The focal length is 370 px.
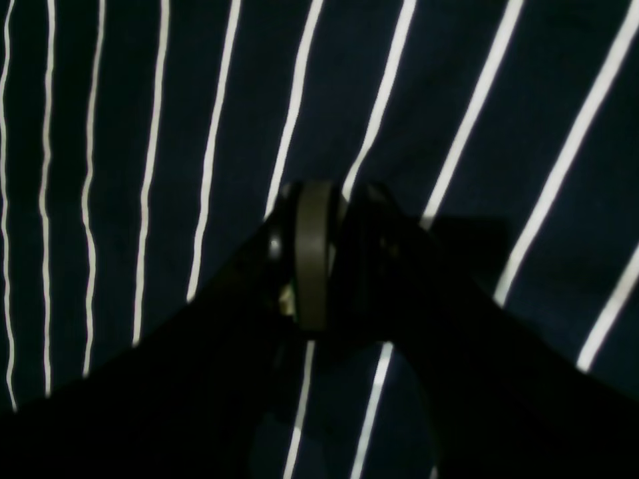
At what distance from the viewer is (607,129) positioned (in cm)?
8.6

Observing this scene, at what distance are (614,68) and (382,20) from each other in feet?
0.200

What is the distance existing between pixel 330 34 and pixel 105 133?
4.16 inches

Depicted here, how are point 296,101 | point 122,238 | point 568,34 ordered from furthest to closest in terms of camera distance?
point 122,238, point 296,101, point 568,34

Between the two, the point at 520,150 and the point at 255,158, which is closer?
the point at 520,150

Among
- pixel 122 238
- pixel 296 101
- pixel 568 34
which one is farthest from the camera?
pixel 122 238

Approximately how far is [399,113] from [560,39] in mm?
43

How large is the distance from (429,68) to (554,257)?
63 millimetres

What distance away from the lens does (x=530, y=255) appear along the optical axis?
9.7cm

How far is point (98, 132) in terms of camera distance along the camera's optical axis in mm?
160

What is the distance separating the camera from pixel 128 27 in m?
0.143

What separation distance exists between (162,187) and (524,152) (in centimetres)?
13.2

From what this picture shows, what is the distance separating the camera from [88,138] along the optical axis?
0.533 feet

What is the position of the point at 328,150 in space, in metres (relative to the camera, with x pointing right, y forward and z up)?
(0.003, 0.118, 0.029)

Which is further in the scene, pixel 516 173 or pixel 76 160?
pixel 76 160

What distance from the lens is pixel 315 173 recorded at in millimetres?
122

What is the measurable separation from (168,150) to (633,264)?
0.516 feet

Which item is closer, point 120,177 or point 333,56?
point 333,56

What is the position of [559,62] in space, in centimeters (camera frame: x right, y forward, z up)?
(6.0, 8.7, 4.5)

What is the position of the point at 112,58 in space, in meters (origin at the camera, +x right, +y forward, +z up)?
(-0.081, 0.149, 0.072)

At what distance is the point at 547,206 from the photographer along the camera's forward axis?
94 mm

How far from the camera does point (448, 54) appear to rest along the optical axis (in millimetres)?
98

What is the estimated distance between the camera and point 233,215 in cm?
14.1
